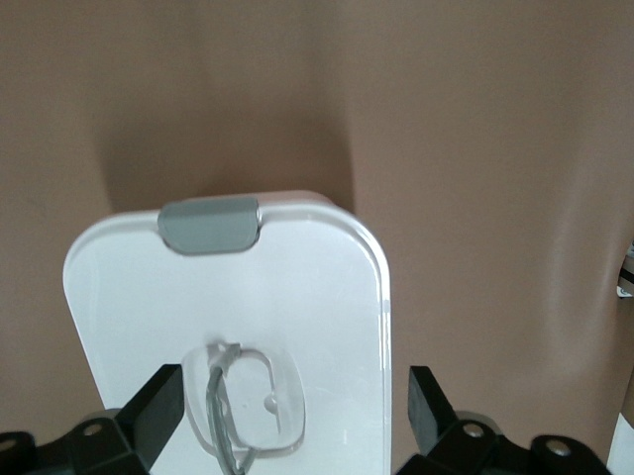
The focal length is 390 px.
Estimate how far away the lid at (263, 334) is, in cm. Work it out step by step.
Physical size ≈ 23.0 cm
Endpoints: (79, 334), (388, 334)
Size in the image = 388 - 79 = 309 px
Depth = focal length · physical size / size in the image = 390 · 23.0 / 309 = 29.0 cm
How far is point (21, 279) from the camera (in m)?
0.436
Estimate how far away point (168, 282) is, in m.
0.265
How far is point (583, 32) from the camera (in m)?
0.347
